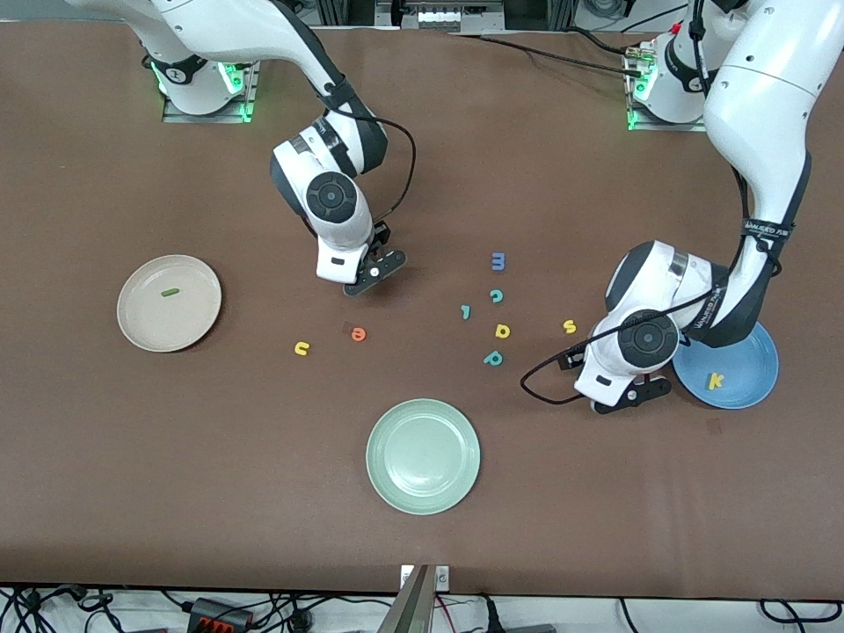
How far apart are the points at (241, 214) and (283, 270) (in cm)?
16.0
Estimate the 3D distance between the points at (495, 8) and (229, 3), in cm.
185.6
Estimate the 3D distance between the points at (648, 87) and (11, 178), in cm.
137.1
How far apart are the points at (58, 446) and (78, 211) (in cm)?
48.5
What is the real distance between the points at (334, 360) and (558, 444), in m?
0.444
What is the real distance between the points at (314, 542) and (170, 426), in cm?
33.8
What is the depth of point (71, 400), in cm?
106.4
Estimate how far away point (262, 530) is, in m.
0.991
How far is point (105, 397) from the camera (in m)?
1.067
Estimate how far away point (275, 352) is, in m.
1.095
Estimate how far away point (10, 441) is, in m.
1.035
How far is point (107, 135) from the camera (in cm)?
125.4
